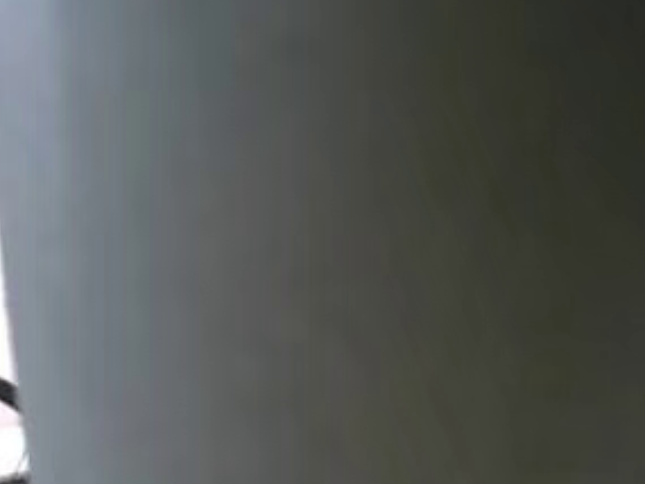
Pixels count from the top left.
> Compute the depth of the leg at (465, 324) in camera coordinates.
About 4.3 centimetres
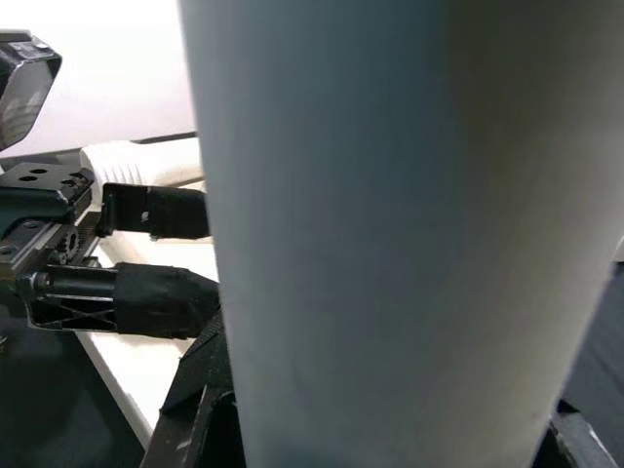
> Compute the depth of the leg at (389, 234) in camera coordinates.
About 4.4 centimetres
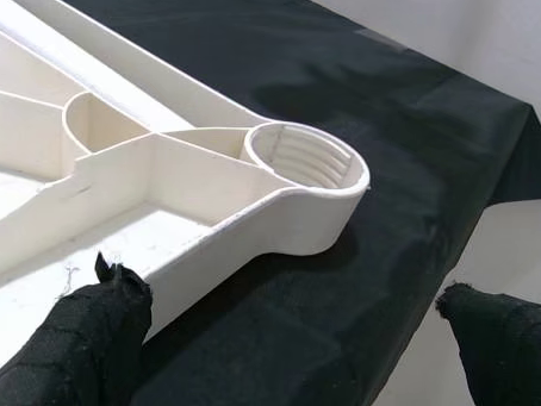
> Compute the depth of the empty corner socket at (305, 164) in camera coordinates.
About 22.3 centimetres
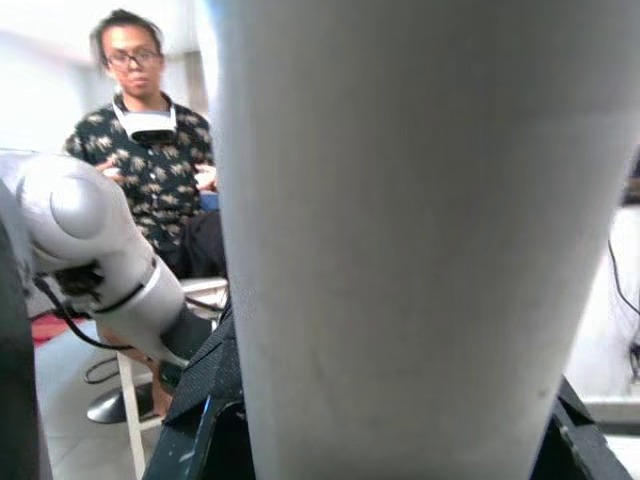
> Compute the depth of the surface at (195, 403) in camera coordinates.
About 6.4 centimetres
